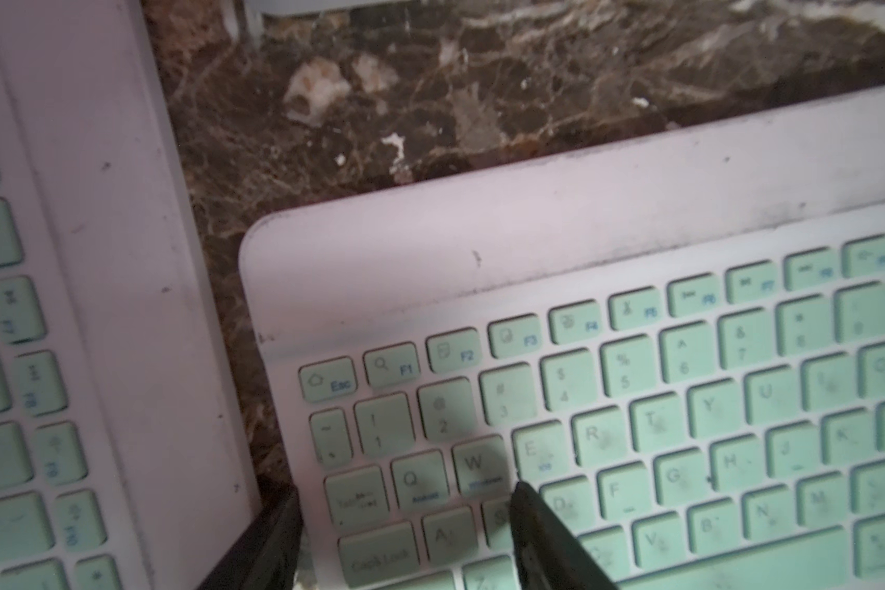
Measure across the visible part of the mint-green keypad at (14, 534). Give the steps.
Actual size ≈ 1.4 cm
Edges: (6, 498), (20, 557)
Size in pixels = √((20 - 6)² + (557 - 498)²) = 61 px
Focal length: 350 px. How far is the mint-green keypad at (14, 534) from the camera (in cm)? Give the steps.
Depth = focal length × actual size / size in pixels = 350 × 1.4 / 61 = 8.0 cm
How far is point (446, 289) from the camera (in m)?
0.087
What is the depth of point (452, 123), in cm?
9.2
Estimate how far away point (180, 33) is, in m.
0.082
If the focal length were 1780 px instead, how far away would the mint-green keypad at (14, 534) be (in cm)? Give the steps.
Depth = focal length × actual size / size in pixels = 1780 × 1.4 / 61 = 40.9 cm
